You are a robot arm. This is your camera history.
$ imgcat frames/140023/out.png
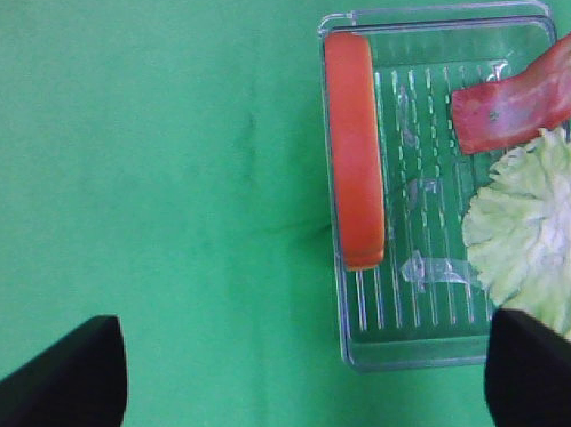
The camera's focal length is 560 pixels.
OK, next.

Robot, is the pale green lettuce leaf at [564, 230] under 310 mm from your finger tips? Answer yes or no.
Yes.

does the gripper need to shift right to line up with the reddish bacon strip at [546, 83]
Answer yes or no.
Yes.

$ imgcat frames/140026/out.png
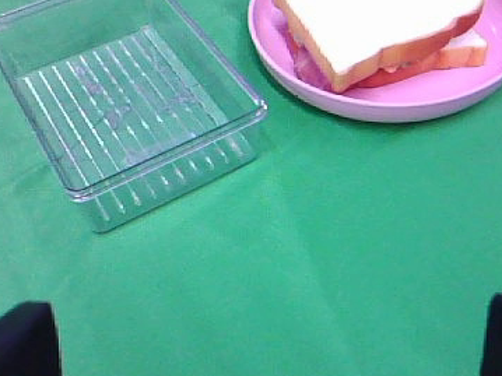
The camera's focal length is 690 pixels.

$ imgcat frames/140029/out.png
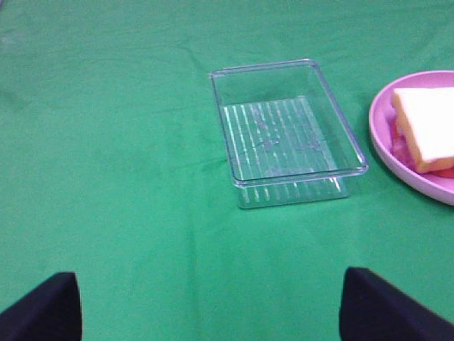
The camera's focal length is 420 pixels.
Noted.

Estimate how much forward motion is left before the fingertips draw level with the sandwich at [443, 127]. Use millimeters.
332 mm.

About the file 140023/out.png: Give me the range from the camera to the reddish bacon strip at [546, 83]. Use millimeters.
321 mm.

